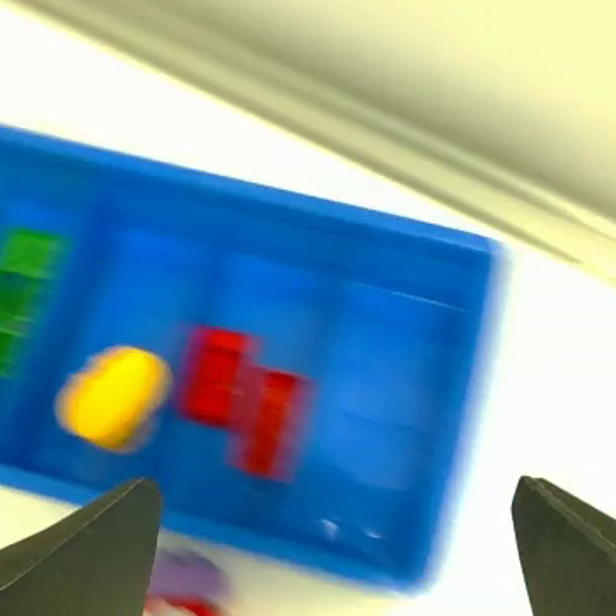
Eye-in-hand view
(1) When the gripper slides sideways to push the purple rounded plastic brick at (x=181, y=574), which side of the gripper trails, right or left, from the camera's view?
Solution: Right.
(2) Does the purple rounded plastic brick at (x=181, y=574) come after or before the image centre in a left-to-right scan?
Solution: Before.
